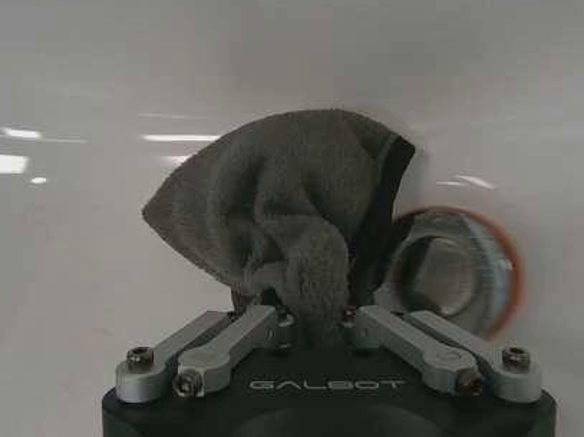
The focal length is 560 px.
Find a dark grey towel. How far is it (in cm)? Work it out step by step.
Position in the image: (281, 207)
Edges: (230, 286), (357, 115)
Apparent size = sqrt((357 - 230)^2 + (286 - 115)^2) = 213 px
Actual size ≈ 8.3 cm
Distance = focal length * actual size / apparent size = 560 * 8.3 / 213 = 21.8 cm
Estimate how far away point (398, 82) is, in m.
0.225
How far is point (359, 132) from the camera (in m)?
0.223
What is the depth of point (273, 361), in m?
0.137
